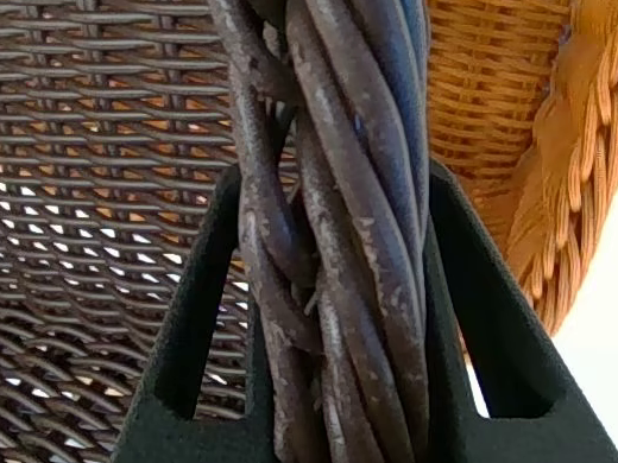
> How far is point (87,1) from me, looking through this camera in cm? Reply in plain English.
Somewhere near 21 cm.
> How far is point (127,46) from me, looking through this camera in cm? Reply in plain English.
Somewhere near 21 cm.
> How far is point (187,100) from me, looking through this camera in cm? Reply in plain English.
Somewhere near 21 cm.
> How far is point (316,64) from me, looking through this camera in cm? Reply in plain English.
Somewhere near 8 cm.
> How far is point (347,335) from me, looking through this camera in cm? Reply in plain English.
Somewhere near 8 cm.
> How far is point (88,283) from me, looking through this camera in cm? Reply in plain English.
Somewhere near 25 cm.
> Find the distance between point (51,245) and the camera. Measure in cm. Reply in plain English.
Depth: 25 cm.
